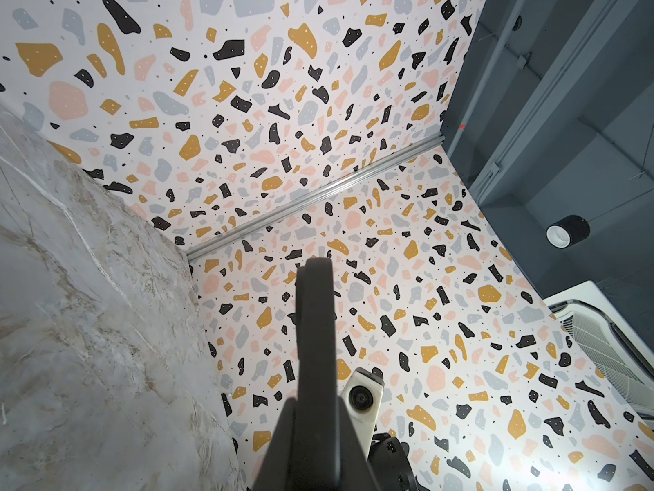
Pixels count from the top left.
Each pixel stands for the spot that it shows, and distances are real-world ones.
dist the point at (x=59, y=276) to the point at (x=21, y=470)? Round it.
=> The distance is about 21 centimetres.
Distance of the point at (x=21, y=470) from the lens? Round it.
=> Estimated at 22 centimetres.
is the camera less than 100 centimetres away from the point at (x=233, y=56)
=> Yes
